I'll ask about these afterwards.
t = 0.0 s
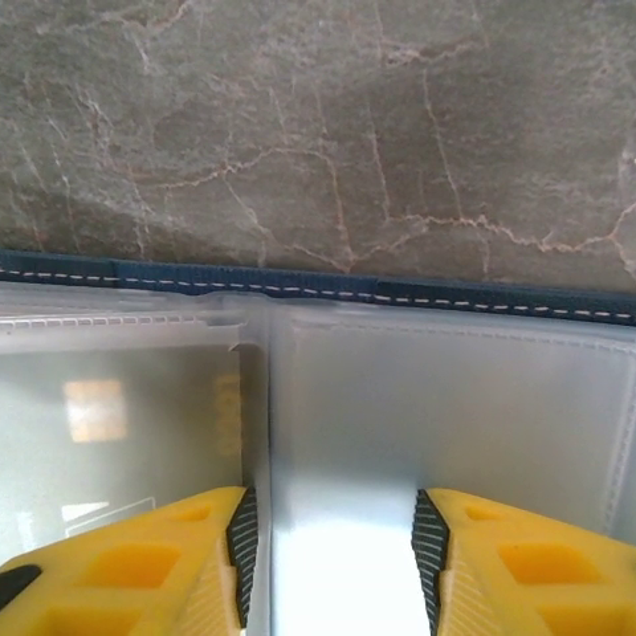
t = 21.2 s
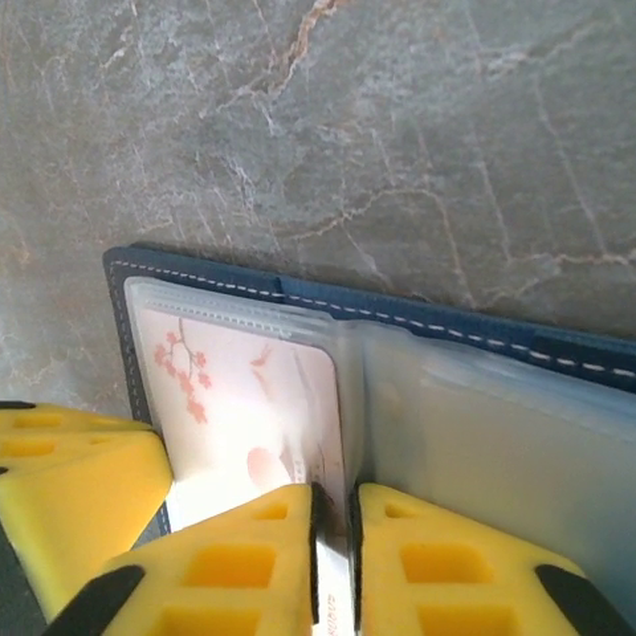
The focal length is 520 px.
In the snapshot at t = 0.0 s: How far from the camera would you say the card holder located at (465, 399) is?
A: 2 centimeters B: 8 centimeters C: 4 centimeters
B

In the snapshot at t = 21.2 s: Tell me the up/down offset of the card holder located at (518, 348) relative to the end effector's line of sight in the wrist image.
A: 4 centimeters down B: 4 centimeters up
B

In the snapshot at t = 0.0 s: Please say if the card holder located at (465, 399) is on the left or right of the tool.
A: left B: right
B

